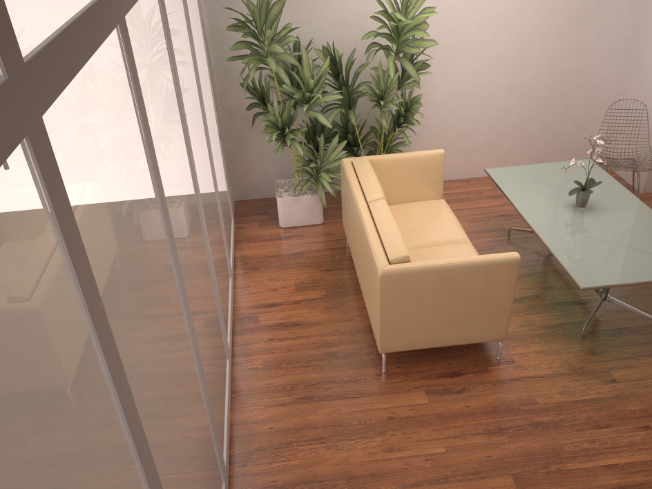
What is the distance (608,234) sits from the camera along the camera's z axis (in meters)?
4.31

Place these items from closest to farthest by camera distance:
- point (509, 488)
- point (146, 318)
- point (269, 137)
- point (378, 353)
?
1. point (146, 318)
2. point (509, 488)
3. point (378, 353)
4. point (269, 137)

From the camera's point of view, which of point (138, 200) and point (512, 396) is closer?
point (138, 200)

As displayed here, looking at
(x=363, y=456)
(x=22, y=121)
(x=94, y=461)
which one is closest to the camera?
(x=22, y=121)

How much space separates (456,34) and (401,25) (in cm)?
108

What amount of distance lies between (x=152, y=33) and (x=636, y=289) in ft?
12.8

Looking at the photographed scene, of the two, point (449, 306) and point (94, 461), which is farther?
point (449, 306)

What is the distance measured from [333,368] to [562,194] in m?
2.32

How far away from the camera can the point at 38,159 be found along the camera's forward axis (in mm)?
1155

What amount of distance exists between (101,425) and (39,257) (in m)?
0.44

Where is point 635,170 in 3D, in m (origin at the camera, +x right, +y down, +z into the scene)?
(2.67, -0.63, 5.43)

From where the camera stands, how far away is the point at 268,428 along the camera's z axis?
3617 mm

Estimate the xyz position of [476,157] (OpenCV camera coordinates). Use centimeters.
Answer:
(155, -89, 647)

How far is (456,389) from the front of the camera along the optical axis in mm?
3838

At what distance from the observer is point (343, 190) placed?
5120 millimetres

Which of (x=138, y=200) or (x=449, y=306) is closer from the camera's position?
(x=138, y=200)

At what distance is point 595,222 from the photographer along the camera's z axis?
14.7 feet

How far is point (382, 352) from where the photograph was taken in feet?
12.9

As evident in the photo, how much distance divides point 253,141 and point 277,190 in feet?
1.97

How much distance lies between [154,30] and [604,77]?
4983mm

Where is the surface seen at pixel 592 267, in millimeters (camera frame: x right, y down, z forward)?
(1715, 152, 3962)

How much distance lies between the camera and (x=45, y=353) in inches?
42.4

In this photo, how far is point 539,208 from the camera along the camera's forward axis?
470cm
